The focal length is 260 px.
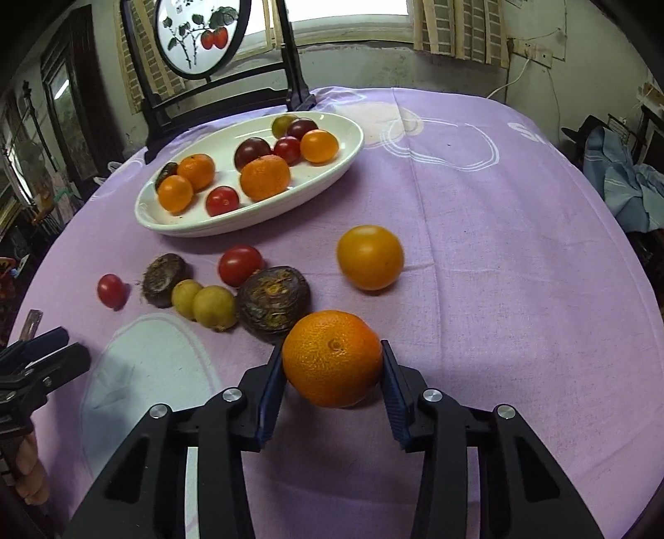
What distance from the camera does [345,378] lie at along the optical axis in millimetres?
92

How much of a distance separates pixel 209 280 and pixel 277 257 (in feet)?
0.177

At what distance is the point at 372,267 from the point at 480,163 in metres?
0.201

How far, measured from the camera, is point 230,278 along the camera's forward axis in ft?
0.494

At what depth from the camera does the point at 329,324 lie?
0.102 m

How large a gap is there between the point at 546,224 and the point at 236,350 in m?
0.262

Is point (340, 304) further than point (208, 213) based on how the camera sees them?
No

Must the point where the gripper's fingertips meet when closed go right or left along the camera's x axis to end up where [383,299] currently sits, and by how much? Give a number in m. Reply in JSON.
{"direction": "right", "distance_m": 0.028}

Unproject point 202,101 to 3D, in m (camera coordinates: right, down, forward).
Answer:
(-0.630, -0.870, 0.881)

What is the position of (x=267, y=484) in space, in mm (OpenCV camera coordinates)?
(-32, 98, 92)

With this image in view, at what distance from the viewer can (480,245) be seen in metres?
0.160

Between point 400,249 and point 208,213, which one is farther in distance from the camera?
point 208,213

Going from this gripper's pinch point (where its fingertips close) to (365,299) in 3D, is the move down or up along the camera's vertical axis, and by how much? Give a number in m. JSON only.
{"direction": "up", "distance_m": 0.026}

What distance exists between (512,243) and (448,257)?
0.059 metres

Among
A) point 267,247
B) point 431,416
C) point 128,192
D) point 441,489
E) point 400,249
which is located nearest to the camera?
point 441,489

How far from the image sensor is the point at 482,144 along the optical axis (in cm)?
24.4

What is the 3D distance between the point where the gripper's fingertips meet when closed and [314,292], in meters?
0.043

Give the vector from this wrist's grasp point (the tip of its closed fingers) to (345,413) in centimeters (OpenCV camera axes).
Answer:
(0.5, 2.7, -1.7)

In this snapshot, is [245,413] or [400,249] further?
[400,249]

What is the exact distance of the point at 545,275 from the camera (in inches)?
5.38

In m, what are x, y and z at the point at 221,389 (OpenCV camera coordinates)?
(-0.062, 0.060, 0.124)

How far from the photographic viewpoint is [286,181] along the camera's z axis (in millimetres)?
200

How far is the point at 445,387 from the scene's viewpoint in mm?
112

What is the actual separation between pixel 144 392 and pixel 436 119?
445mm

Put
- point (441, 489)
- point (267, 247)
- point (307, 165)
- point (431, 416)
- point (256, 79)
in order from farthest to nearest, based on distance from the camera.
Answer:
1. point (256, 79)
2. point (307, 165)
3. point (267, 247)
4. point (431, 416)
5. point (441, 489)

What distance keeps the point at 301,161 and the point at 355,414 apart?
0.240 meters

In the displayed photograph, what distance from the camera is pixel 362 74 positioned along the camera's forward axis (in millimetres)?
754
